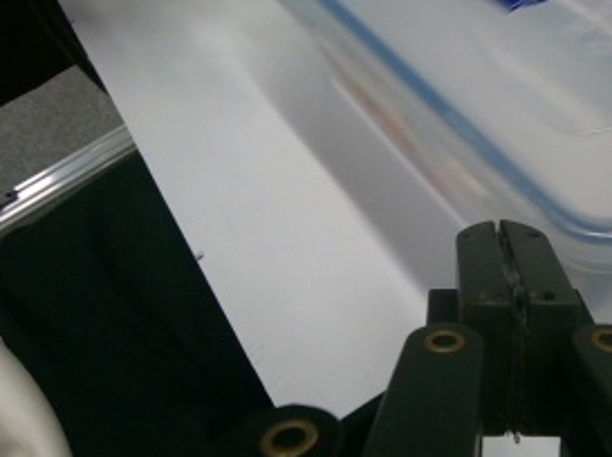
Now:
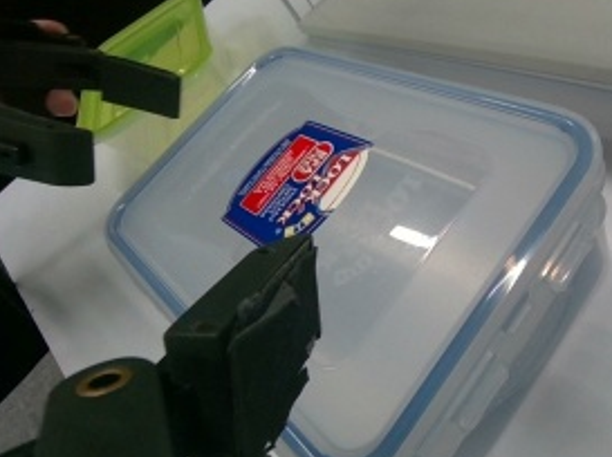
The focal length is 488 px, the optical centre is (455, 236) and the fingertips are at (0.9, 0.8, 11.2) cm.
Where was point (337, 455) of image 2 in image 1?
[583, 219]
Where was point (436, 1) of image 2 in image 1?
out of view
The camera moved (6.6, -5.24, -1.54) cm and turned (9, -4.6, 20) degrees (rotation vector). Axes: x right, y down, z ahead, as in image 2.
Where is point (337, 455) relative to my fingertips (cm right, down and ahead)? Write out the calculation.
In image 1: (583, 219)
Lens distortion: small
Corrected for the turn = (583, 219) rotated by (-9, 4.6, -20) degrees = (625, 244)
Shift in x = 625 - 337 = 288 px
Pixels from centre = 625 - 455 = 170 px
Depth = (focal length * move right - pixels from centre * move ahead) / shift = (488 * 6.6 - 170 * (-1.54)) / 288 = (3220.8 - (-261.8)) / 288 = 3482.6 / 288 = 12.1 cm
Right of the camera = (x - centre x) * depth / focal length = (337 - 455) * 12.1 / 488 = -2.9 cm
Down from the camera = (y - centre y) * depth / focal length = (455 - 236) * 12.1 / 488 = 5.4 cm
From the fingertips = (right, down, depth) - fingertips = (-2.9, 5.4, 12.1) - (0.9, 0.8, 11.2) = (-3.8, 4.6, 0.9) cm
Between the fingers? no
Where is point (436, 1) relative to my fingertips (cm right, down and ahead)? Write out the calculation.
In image 1: out of view, so can't triangulate
Estimated depth: about 31.7 cm
Right of the camera = (x - centre x) * depth / focal length = (436 - 455) * 31.7 / 488 = -1.2 cm
Down from the camera = (y - centre y) * depth / focal length = (1 - 236) * 31.7 / 488 = -15.3 cm
From the fingertips = (right, down, depth) - fingertips = (-1.2, -15.3, 31.7) - (0.9, 0.8, 11.2) = (-2.1, -16.1, 20.5) cm
Between the fingers? no
